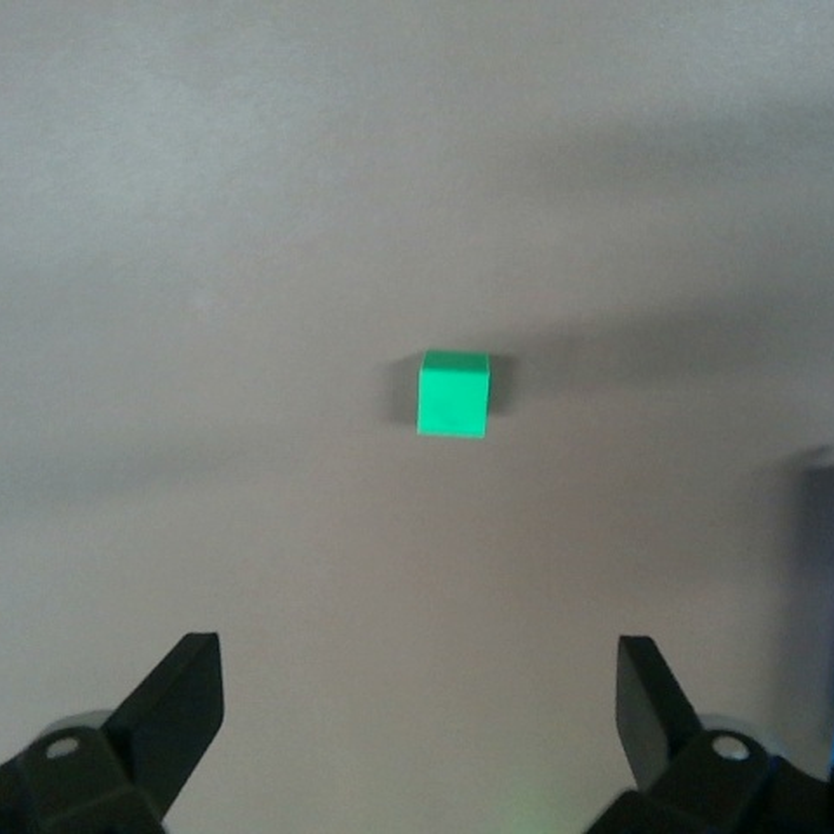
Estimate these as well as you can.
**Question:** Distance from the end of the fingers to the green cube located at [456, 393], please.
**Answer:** 191 mm away.

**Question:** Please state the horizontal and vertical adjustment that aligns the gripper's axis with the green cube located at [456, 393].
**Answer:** The gripper should go 7 mm to the right and 62 mm up.

